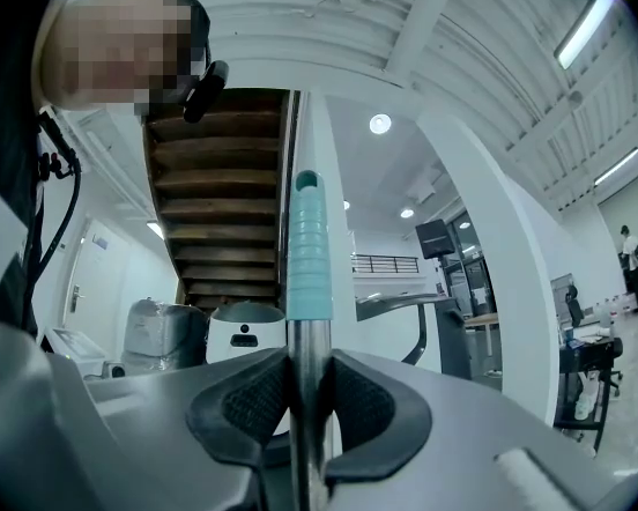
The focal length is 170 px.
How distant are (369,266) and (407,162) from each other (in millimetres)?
3929

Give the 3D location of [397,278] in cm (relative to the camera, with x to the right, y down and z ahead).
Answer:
(318.0, 90.6, 674.7)

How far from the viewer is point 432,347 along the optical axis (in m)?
0.669

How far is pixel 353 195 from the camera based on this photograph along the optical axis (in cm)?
614.6

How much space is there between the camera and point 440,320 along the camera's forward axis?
0.729 metres

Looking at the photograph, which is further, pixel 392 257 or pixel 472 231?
pixel 392 257

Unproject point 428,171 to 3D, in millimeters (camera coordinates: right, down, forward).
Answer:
(3607, -2777, 4951)

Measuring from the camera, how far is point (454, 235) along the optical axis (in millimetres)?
5929

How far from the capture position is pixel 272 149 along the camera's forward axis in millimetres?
1243

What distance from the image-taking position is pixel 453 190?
5.211 metres

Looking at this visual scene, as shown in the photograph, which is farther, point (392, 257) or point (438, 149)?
point (392, 257)

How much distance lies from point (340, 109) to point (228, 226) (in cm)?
378.2

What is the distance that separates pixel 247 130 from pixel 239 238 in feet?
3.235

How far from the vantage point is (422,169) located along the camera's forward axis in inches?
192.39

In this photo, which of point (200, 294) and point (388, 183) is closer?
point (200, 294)

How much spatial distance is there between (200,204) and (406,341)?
6.172ft

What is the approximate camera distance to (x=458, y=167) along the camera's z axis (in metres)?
0.814
